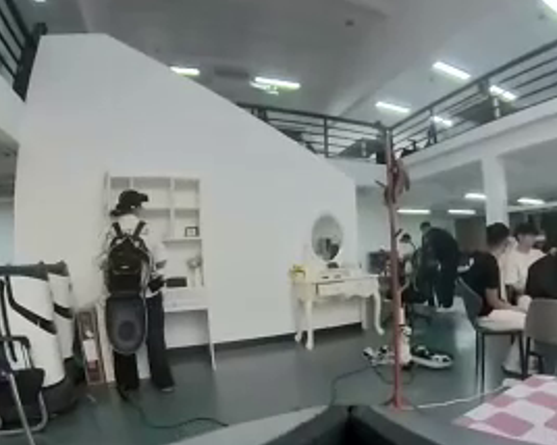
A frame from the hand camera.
- Can you tell me whether the spot at pixel (425, 385) or the spot at pixel (77, 258) is closer to the camera? Tell me briefly.
- the spot at pixel (425, 385)
- Can you tell me whether the spot at pixel (229, 242) or the spot at pixel (472, 321) is closer to the camera? Tell me briefly.
- the spot at pixel (472, 321)
- Can you tell me whether the spot at pixel (260, 208) or the spot at pixel (370, 227) is closer to the camera? Tell me briefly.
- the spot at pixel (260, 208)
- Camera-to-spot at pixel (460, 144) range? Answer in a sentence.
- The spot at pixel (460, 144) sits about 4.28 m away.
